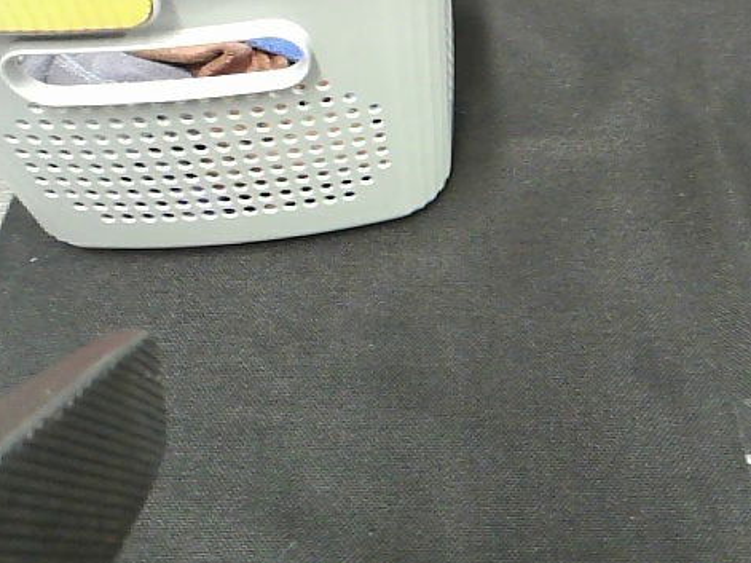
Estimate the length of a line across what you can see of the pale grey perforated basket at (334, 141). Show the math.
Real span ≈ 23.0 cm
Edge pixels: (13, 188), (450, 10)
Span in the image = √((450 - 13)² + (188 - 10)²) = 472 px
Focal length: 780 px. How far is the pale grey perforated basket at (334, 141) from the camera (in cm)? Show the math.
Distance = focal length × real span / span in the image = 780 × 23.0 / 472 = 38.0 cm
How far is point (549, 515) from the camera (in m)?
0.34
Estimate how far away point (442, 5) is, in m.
0.36
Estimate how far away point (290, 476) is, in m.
0.36
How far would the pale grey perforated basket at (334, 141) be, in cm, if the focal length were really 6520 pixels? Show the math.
Distance = focal length × real span / span in the image = 6520 × 23.0 / 472 = 317.7 cm
